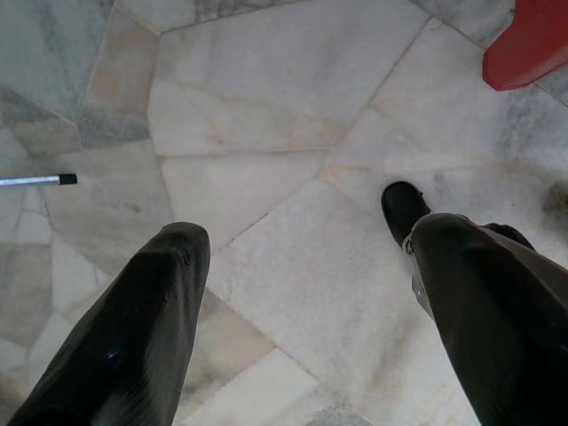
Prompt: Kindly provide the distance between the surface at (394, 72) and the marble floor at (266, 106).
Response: 223 mm

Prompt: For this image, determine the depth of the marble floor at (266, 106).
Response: 639 mm

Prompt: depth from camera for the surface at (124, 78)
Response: 688 mm

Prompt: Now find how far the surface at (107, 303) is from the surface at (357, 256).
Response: 602 mm

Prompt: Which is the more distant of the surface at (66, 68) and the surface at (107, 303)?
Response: The surface at (66, 68)

